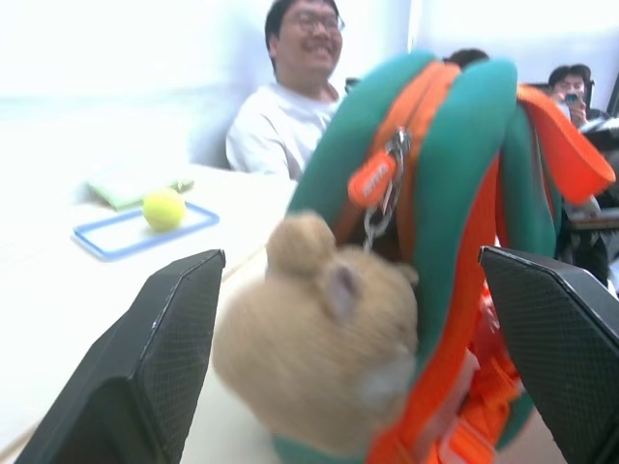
Straight-line distance, the orange zipper tag seen at x=371, y=178 to point x=205, y=106: thirty-three inches.
From where the picture was taken, the orange zipper tag seen at x=371, y=178 is about five inches away.
Between point x=475, y=108 and point x=279, y=45, the greater distance from the camera belongs to point x=279, y=45.
Along the camera's viewing axis, point x=205, y=106 is thirty-five inches out.
From point x=171, y=350 to point x=255, y=356 it is two inches.
